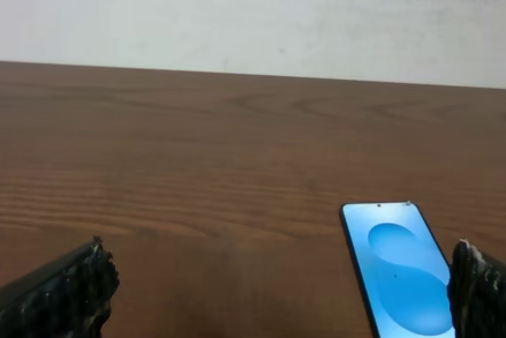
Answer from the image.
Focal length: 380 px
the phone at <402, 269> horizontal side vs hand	right
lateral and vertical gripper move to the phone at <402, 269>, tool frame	right 92 millimetres, down 152 millimetres
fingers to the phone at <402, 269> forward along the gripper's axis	147 millimetres
